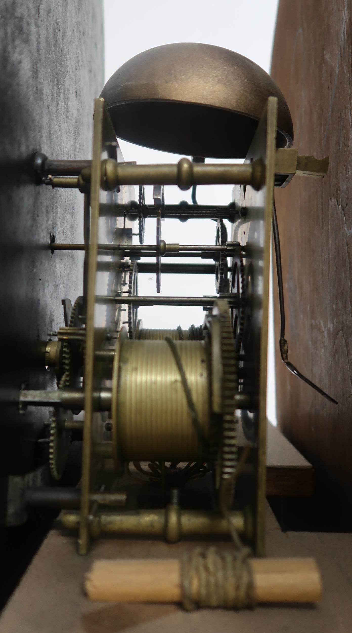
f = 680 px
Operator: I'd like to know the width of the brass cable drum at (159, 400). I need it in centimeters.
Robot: 3.8
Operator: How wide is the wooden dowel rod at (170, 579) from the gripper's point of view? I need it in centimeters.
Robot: 1.3
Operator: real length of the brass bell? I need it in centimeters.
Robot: 9.0
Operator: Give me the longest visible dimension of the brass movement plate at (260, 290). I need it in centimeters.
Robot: 17.9
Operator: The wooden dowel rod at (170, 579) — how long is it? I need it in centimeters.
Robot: 7.6
